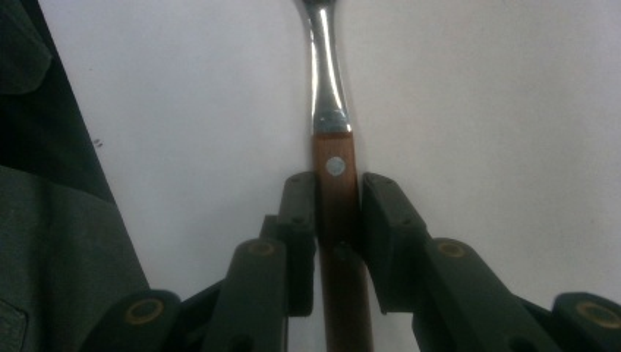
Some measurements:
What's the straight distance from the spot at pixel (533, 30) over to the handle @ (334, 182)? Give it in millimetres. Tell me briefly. Somewhere around 87 mm.
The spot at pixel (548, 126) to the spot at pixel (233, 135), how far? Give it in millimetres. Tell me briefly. approx 107 mm
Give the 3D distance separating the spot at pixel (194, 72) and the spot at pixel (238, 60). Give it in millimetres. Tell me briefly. Straight line: 15 mm.
